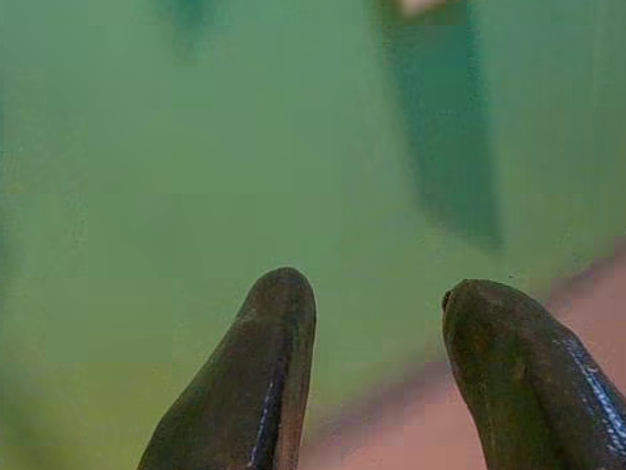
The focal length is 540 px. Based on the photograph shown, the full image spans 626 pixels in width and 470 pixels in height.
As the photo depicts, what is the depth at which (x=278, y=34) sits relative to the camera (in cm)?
17.7

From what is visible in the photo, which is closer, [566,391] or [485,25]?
[566,391]

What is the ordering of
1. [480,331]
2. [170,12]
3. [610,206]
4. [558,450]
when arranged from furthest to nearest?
[610,206] > [170,12] > [480,331] > [558,450]

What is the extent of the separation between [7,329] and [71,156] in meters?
0.060

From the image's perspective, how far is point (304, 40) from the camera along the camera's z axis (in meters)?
0.182

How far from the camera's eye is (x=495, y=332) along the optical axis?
0.078 m

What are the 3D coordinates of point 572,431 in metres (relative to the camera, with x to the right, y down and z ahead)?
(0.029, 0.022, 0.058)

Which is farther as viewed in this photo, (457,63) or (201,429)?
(457,63)

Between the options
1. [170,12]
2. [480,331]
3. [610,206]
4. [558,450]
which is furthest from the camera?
[610,206]

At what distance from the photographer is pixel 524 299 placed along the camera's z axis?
0.087 m

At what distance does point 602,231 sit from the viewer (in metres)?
0.333

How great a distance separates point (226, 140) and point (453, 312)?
0.371 feet

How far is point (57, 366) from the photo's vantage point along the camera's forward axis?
187 millimetres

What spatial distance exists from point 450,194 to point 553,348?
184 mm

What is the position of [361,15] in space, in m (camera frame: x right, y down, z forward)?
(0.017, -0.075, 0.187)

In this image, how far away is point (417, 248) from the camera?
0.827 feet

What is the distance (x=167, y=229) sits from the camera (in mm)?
186

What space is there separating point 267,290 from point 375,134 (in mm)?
134

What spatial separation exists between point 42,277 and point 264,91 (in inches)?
3.63

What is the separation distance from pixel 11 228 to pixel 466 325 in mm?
137

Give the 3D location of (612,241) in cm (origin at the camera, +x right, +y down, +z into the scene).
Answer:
(19.9, 0.4, 34.7)

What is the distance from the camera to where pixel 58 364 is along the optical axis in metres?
0.187

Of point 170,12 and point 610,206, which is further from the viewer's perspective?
point 610,206
